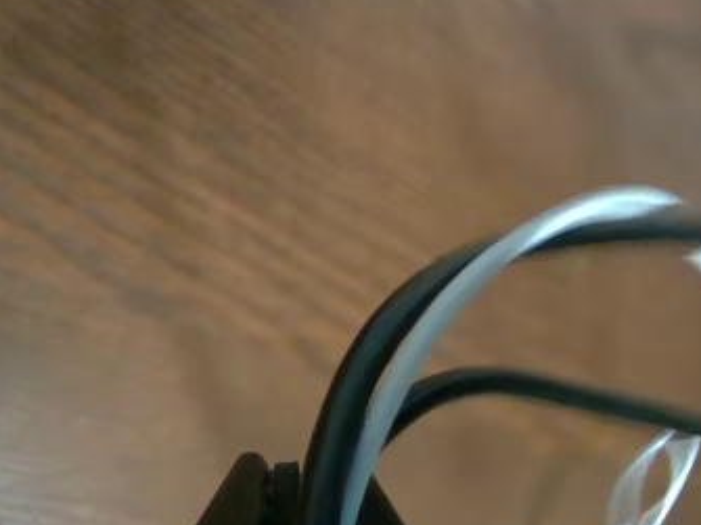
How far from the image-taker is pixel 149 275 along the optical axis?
26.0 cm

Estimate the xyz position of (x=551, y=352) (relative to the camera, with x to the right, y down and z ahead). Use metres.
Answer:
(0.113, 0.051, 0.396)

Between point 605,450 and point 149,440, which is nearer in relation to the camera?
point 149,440

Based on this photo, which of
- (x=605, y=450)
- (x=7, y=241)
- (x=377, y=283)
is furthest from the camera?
(x=605, y=450)

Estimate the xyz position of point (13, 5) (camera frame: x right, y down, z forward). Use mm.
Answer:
(-117, -89, 226)

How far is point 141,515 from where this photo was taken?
0.26 metres

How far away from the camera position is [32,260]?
23.5 cm

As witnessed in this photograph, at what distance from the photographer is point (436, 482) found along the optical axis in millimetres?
352

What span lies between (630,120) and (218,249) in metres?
0.28

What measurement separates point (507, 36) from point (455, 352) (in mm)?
167

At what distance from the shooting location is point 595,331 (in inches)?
16.45

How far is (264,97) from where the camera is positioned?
283 mm

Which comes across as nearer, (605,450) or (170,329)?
(170,329)

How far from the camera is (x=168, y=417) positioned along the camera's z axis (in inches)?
10.54

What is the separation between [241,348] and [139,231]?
66 mm

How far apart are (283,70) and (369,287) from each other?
106 millimetres

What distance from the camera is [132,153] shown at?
0.830ft

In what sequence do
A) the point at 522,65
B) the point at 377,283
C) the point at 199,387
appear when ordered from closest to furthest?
the point at 199,387 < the point at 377,283 < the point at 522,65

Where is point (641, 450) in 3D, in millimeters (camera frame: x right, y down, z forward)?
(185, 121, 451)

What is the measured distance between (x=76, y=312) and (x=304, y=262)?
0.325 ft

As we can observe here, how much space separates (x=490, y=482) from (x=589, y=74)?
23.7cm

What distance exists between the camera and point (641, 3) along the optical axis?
424 millimetres

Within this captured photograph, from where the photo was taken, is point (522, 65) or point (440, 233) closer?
point (440, 233)
